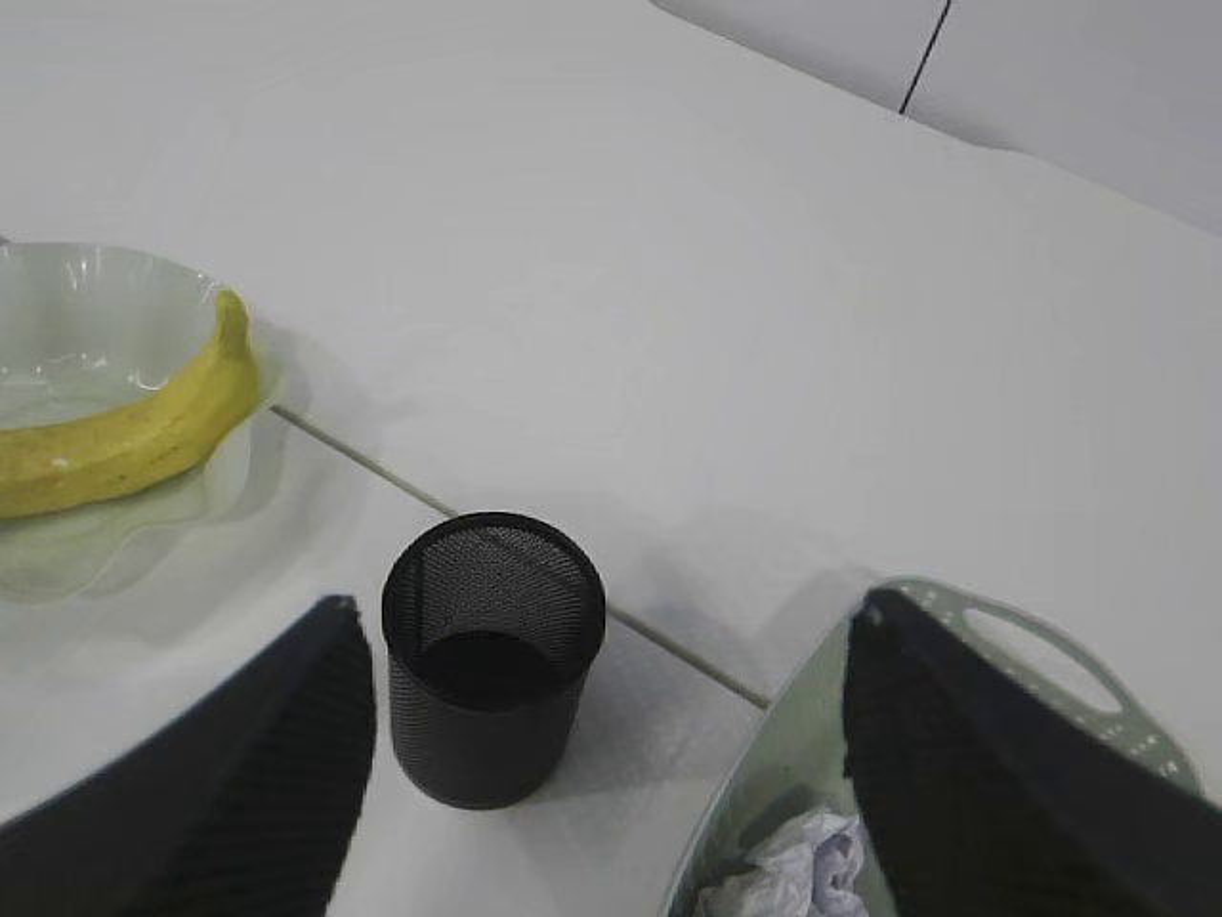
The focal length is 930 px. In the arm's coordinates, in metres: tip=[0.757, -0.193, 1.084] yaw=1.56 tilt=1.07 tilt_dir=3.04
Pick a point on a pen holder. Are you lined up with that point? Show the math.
Pen holder: at (493, 656)
Going straight down, the gripper lands: below the image
Gap right in the image ~ 0.003 m
Gap up in the image ~ 0.124 m
Image right, in the arm's axes = (cos(yaw), sin(yaw)) = (cos(1.56), sin(1.56)) = (0.011, 1.000)
Image up, in the arm's axes = (-sin(yaw), cos(yaw)) = (-1.000, 0.011)
Move = gap right * image right + gap up * image up = 0.003 * (0.011, 1.000) + 0.124 * (-1.000, 0.011) = (-0.124, 0.004) m
Target = tip + move = (0.757, -0.193) + (-0.124, 0.004) = (0.633, -0.189) m
Distance to move = sqrt((-0.124)**2 + 0.004**2) = 0.124 m
Lined up (within 0.02 m)? 0.124 >= 0.02, so no
